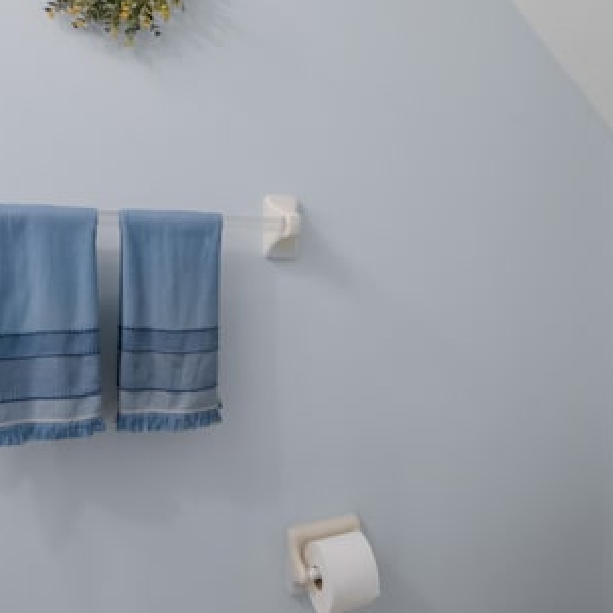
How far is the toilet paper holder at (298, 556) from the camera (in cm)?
118.8
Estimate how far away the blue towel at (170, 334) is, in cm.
101.0
